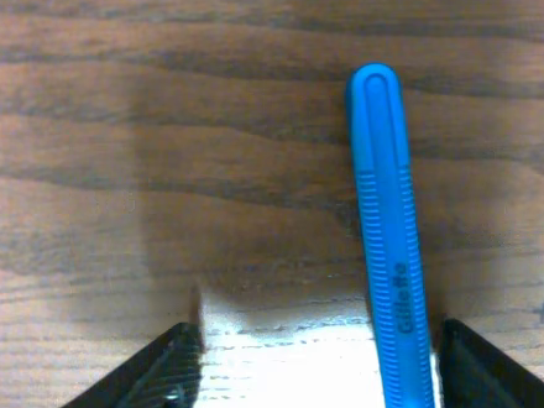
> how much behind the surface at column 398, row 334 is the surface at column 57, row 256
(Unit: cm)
2 cm
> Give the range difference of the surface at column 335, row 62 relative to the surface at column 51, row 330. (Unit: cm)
-2 cm
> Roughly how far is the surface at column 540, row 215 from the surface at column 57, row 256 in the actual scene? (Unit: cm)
11 cm
